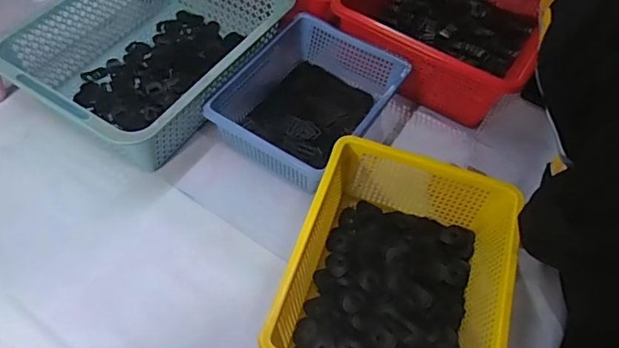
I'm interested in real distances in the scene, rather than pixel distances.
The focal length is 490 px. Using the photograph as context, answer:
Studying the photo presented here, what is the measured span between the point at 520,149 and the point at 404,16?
0.327 m

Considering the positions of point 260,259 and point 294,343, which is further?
point 260,259

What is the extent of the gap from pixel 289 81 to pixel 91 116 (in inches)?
13.74

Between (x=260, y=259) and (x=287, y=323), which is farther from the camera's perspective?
(x=260, y=259)

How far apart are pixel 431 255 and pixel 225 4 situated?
571mm

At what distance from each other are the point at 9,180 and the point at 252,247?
37.7 centimetres

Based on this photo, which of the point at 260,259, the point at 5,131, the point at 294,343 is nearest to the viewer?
the point at 294,343

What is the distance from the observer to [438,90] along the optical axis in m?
0.798

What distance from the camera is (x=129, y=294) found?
608 millimetres

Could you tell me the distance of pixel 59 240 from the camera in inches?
25.53

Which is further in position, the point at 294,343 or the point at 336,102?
the point at 336,102

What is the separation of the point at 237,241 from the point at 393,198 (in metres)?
0.225

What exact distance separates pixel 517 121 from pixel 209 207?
511 millimetres

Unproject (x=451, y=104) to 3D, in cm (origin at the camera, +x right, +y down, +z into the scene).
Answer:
(22.5, -11.0, 80.6)

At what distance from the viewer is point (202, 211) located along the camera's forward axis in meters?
0.692

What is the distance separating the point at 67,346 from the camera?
56.7cm

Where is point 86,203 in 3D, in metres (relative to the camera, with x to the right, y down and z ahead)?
(-0.318, 0.043, 0.685)

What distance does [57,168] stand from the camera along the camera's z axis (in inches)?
28.23

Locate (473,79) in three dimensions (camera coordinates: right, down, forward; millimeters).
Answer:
(237, -136, 741)

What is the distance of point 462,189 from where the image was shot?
2.134 feet

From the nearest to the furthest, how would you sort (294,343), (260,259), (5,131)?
(294,343)
(260,259)
(5,131)

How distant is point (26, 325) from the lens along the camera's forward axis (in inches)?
22.78

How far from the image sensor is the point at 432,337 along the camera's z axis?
1.928ft
